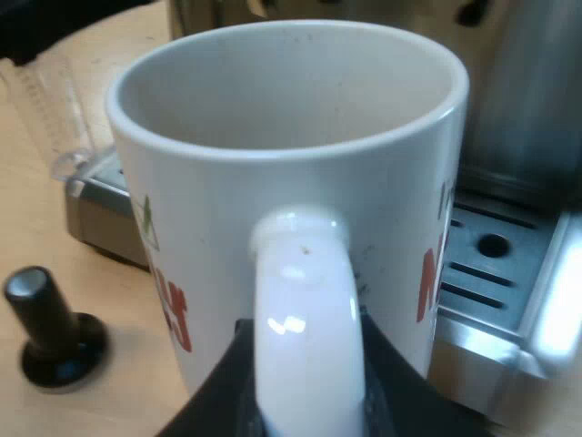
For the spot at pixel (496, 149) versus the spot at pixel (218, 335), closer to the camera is the spot at pixel (218, 335).
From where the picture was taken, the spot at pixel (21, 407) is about 31.7 centimetres away.
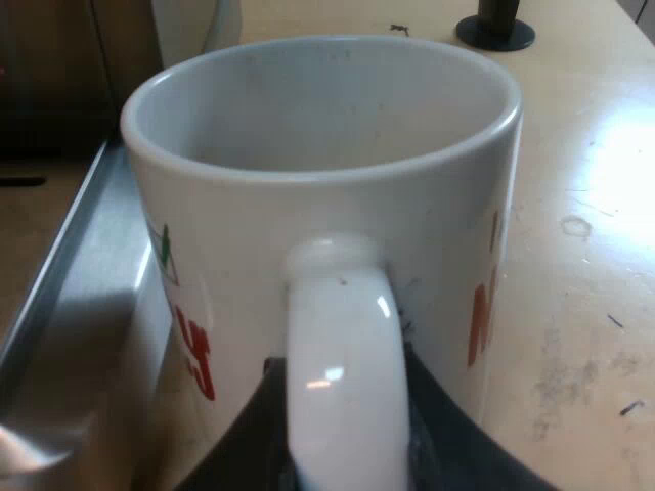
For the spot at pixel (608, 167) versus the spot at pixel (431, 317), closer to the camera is the spot at pixel (431, 317).
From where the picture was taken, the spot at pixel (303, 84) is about 16.0 centimetres away.
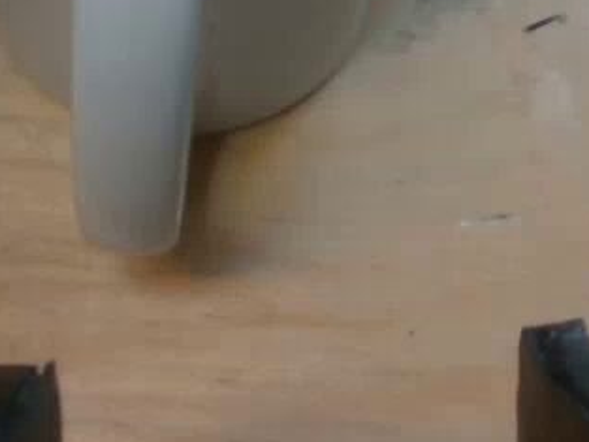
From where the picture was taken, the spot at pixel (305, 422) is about 20.4 centimetres away.
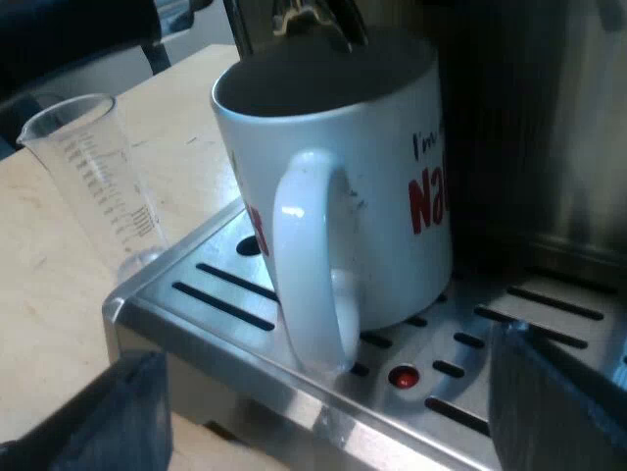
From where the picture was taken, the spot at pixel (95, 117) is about 34.9 centimetres away.
